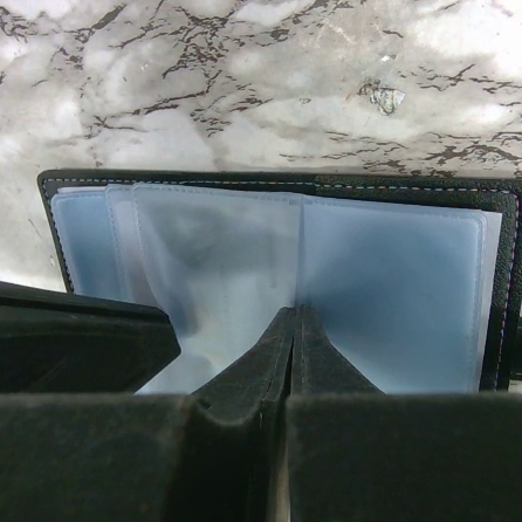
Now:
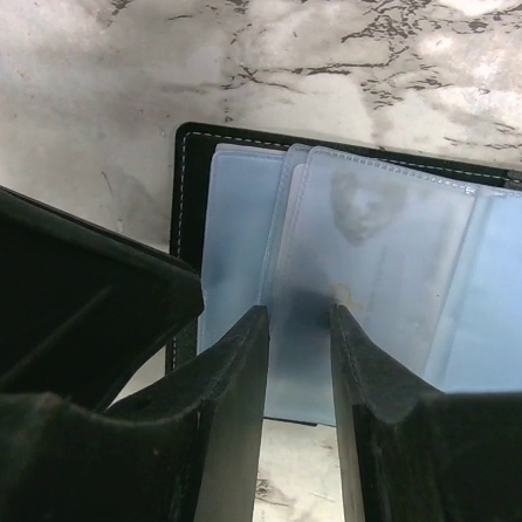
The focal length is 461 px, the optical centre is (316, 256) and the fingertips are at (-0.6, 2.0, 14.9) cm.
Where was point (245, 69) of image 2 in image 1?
[97, 118]
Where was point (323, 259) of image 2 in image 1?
[170, 285]
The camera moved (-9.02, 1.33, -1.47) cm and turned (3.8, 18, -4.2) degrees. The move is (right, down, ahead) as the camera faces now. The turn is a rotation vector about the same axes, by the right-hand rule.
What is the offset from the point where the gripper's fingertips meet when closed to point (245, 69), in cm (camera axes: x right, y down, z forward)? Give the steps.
Match in image 1: (97, 118)
Lens distortion: small
With the camera's turn undone = (97, 118) rotated by (-3.8, -18, 4.2) degrees = (-98, 98)
Shift in x = -98 - 245 = -343 px
Pixels from centre = -98 - 316 = -414 px
Depth = (focal length · move right - pixels from centre · move ahead) / shift = (461 · (-9.02) - (-414) · (-1.47)) / (-343) = (-4158.22 - 608.58) / (-343) = -4766.8 / (-343) = 13.9 cm
Right of the camera = (x - centre x) · depth / focal length = (245 - 316) · 13.9 / 461 = -2.1 cm
Down from the camera = (y - centre y) · depth / focal length = (69 - 256) · 13.9 / 461 = -5.6 cm
Offset = (right, down, depth) - fingertips = (-2.1, -5.6, 13.9) - (-0.6, 2.0, 14.9) = (-1.5, -7.6, -1.0) cm
Between the fingers? no
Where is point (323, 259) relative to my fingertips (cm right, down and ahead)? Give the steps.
Match in image 1: (170, 285)
Lens distortion: small
With the camera's turn undone = (170, 285) rotated by (-3.8, -18, 4.2) degrees = (-19, 305)
Shift in x = -19 - 323 = -342 px
Pixels from centre = -19 - 316 = -335 px
Depth = (focal length · move right - pixels from centre · move ahead) / shift = (461 · (-9.02) - (-335) · (-1.47)) / (-342) = (-4158.22 - 492.45) / (-342) = -4650.67 / (-342) = 13.6 cm
Right of the camera = (x - centre x) · depth / focal length = (323 - 316) · 13.6 / 461 = 0.2 cm
Down from the camera = (y - centre y) · depth / focal length = (259 - 256) · 13.6 / 461 = 0.1 cm
Offset = (right, down, depth) - fingertips = (0.2, 0.1, 13.6) - (-0.6, 2.0, 14.9) = (0.8, -1.9, -1.3) cm
Between the fingers? no
